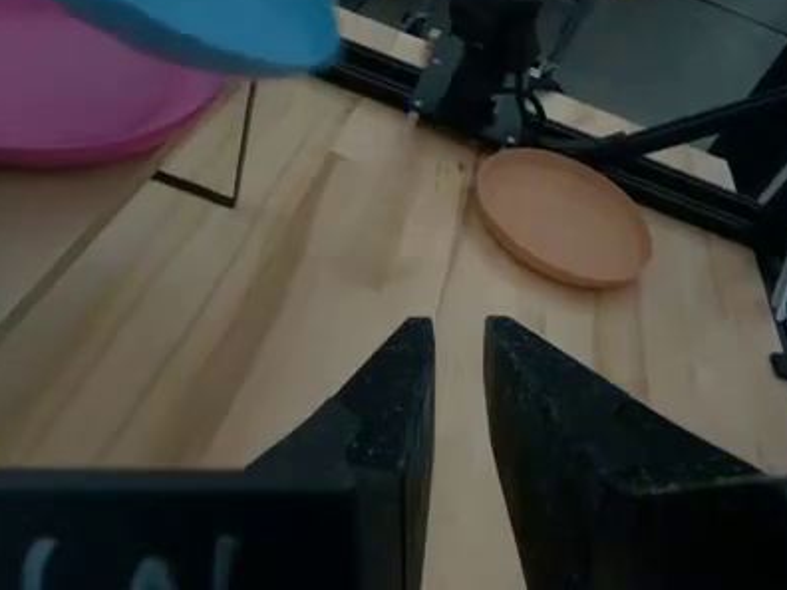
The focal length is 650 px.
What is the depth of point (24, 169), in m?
0.29
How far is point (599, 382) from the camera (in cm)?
7.9
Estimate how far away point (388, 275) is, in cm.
53.2
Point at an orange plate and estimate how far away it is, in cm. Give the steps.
Location: (565, 219)
Opposite edges: (479, 169), (642, 267)
Apparent size = √((642 − 479)² + (267 − 169)²) = 190 px
Physical size ≈ 18.8 cm
Distance = focal length × physical size ÷ apparent size = 650 × 18.8 ÷ 190 = 64.3 cm
